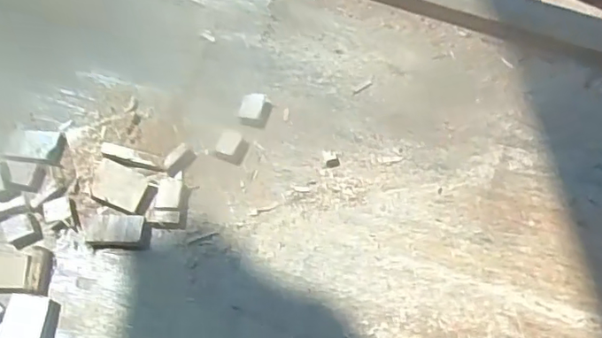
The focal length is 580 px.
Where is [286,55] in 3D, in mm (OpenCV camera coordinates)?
(-10, -76, 386)

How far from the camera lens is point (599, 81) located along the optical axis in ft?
1.26

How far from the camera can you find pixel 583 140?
356 millimetres

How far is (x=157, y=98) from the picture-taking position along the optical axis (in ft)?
1.23

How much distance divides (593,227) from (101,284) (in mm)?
286

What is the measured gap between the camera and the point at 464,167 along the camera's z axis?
350mm

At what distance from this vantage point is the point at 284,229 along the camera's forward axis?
33.8 centimetres

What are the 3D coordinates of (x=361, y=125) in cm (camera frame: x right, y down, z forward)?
(3.8, -2.8, 36.3)

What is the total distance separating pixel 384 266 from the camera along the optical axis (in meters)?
0.33

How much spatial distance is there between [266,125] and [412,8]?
14.1cm

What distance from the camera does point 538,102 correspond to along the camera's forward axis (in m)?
0.36

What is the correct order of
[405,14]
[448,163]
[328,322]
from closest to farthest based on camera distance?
[328,322]
[448,163]
[405,14]

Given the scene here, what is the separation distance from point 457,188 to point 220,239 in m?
0.14

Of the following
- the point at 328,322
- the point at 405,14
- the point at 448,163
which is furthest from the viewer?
the point at 405,14

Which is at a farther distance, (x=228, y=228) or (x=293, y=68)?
(x=293, y=68)

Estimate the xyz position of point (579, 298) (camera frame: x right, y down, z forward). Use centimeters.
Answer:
(15.4, 7.2, 31.8)

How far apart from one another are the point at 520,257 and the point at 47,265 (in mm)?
272

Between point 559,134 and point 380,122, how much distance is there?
0.364 feet

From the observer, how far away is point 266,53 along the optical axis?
38.7cm

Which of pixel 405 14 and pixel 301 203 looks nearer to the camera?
pixel 301 203

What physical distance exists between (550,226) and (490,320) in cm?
6.7

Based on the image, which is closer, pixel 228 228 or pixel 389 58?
pixel 228 228

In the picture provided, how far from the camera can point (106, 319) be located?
0.32m
